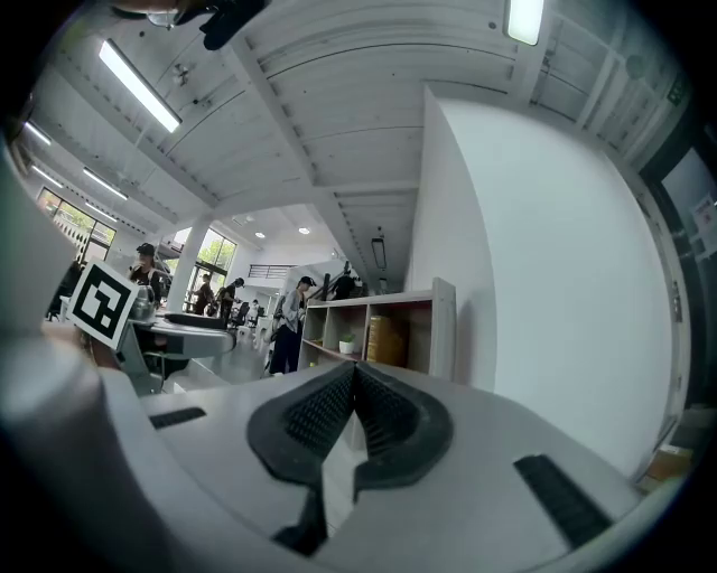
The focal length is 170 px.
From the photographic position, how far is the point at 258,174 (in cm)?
183.8

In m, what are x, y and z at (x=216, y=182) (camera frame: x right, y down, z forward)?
(-2.171, -1.499, 1.910)

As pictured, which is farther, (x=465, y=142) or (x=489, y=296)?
(x=465, y=142)

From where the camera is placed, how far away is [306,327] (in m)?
1.03

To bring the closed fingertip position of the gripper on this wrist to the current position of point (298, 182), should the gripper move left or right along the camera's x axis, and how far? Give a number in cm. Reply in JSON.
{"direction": "left", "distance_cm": 77.9}

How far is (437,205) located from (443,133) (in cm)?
40.6

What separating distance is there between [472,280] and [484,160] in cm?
44.2

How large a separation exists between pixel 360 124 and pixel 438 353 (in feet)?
6.07

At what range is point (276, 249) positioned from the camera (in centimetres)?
862.5

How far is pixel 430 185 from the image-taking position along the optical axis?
1096 mm

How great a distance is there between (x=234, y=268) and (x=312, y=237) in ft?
14.65

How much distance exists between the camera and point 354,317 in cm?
85.8

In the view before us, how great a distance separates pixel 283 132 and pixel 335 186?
0.79 meters

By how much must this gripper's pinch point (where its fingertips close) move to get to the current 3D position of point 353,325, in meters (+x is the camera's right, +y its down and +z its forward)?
(-0.020, 0.177, 0.747)

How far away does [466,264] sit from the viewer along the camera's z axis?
50.7cm

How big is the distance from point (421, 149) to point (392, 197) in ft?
2.65

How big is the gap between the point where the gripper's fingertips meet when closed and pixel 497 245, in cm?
46.5

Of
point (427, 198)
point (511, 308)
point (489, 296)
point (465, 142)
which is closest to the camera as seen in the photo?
point (511, 308)

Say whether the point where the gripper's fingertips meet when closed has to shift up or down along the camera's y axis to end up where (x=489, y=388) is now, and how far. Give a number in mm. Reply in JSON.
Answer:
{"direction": "down", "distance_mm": 190}

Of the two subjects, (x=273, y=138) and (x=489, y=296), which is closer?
(x=489, y=296)

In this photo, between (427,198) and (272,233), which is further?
(272,233)

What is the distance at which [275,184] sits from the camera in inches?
79.79

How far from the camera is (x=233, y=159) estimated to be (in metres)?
1.57

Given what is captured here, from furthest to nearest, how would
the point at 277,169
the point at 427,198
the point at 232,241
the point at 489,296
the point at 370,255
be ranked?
the point at 232,241 → the point at 370,255 → the point at 277,169 → the point at 427,198 → the point at 489,296

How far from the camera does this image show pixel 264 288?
8149mm

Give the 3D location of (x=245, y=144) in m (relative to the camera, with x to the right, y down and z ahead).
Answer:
(-1.286, -1.553, 1.396)

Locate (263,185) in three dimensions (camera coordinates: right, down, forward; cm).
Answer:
(-135.4, -136.8, 204.0)
